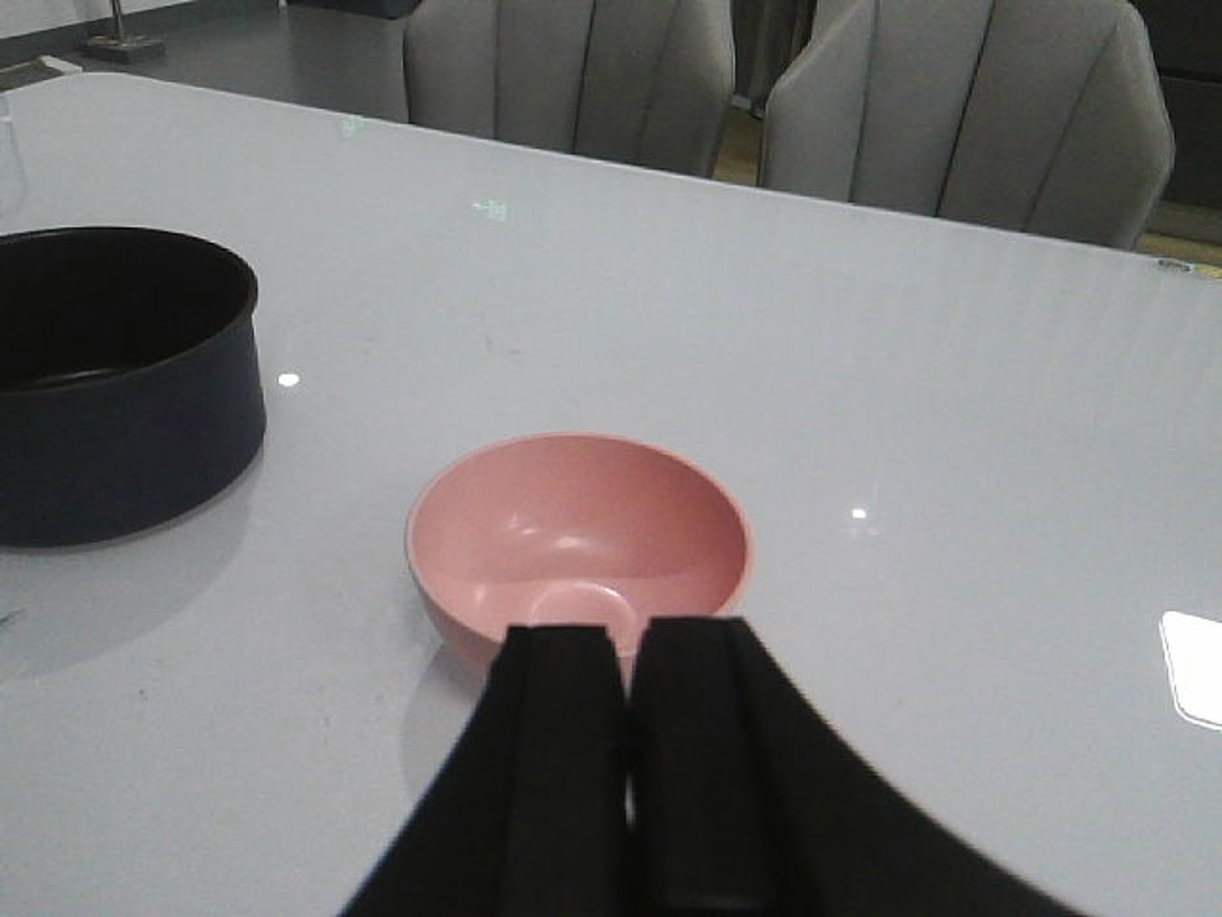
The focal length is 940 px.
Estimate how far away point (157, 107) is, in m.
0.959
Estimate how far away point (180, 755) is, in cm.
33.5
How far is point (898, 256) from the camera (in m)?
0.765
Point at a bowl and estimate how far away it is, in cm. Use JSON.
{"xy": [548, 526], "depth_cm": 41.7}
